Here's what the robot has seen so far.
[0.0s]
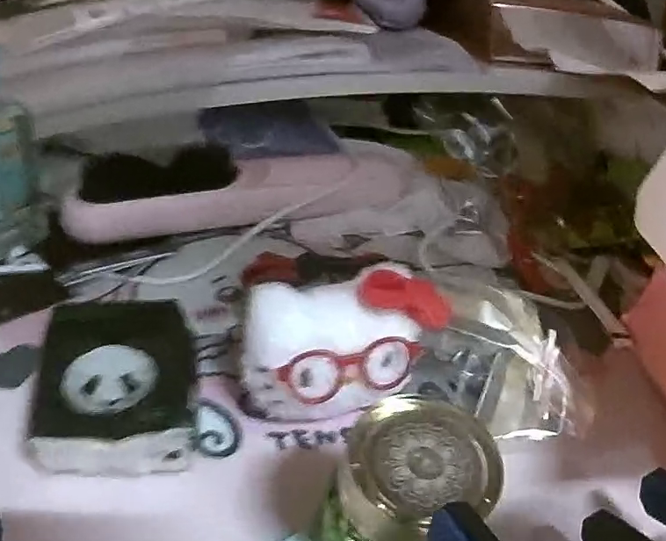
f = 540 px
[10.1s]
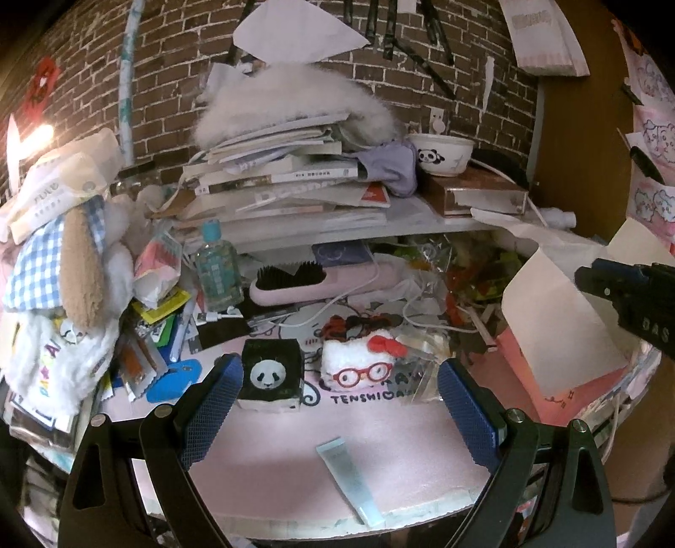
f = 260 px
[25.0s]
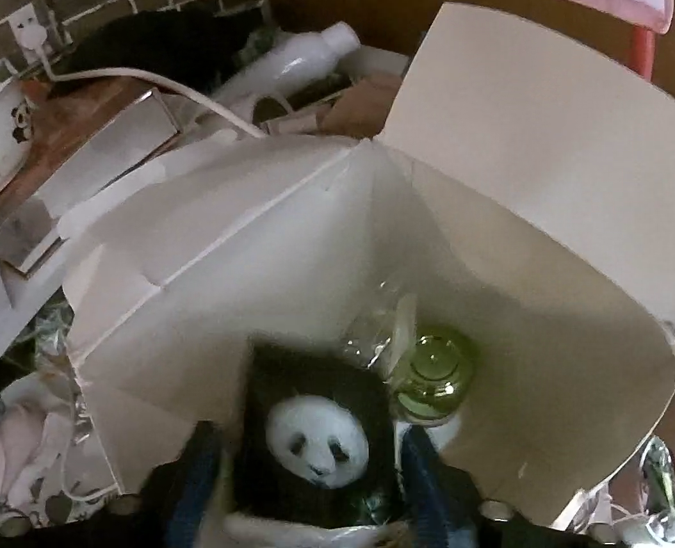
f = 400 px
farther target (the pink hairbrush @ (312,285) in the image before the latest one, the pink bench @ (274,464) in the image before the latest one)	the pink hairbrush
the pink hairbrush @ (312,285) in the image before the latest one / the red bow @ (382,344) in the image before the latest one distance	5 inches
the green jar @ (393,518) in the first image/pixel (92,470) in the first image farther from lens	pixel (92,470) in the first image
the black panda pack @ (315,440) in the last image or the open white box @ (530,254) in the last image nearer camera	the black panda pack
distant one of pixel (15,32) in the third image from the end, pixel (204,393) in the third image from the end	pixel (15,32) in the third image from the end
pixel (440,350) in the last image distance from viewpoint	8 inches
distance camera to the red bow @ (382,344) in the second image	8 inches
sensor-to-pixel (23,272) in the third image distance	9 inches
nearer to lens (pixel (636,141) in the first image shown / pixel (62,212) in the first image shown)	pixel (62,212) in the first image shown
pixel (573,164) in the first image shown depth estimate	16 inches
